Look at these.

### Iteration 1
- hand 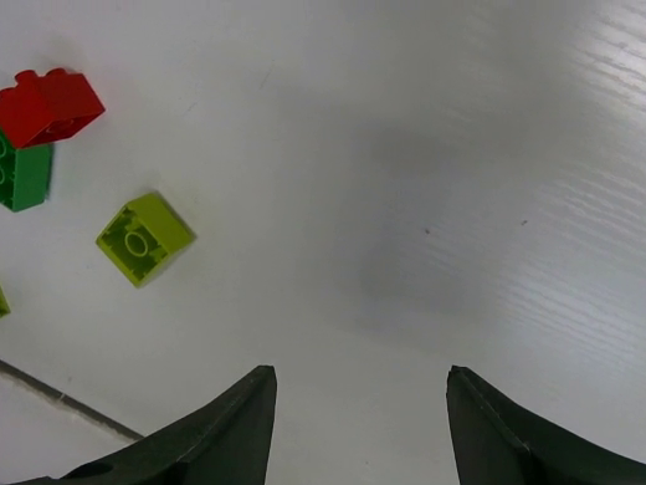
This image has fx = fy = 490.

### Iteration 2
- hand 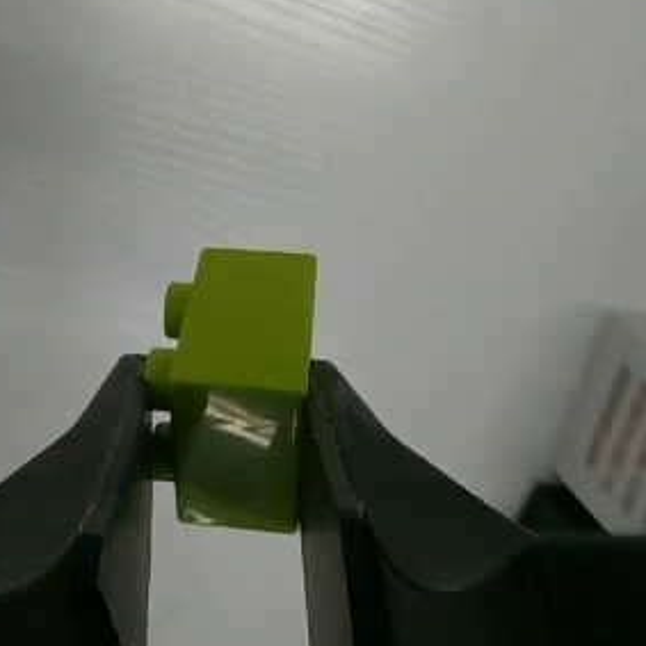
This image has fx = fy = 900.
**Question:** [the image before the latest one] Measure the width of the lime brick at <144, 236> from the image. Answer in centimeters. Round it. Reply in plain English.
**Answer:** The real width of the lime brick at <144, 236> is roughly 4 cm.

